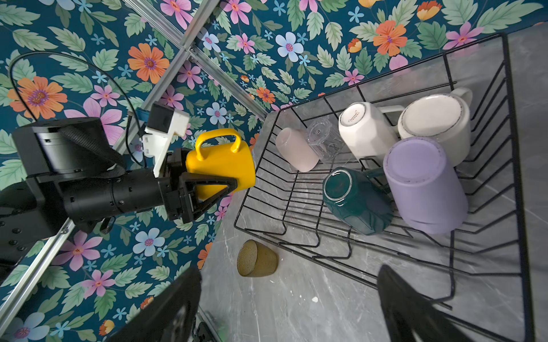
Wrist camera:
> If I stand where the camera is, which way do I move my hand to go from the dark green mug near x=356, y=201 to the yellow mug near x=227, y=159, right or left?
Left
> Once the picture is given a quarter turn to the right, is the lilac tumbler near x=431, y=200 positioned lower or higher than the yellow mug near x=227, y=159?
Lower
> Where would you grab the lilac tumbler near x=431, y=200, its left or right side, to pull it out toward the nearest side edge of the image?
Right
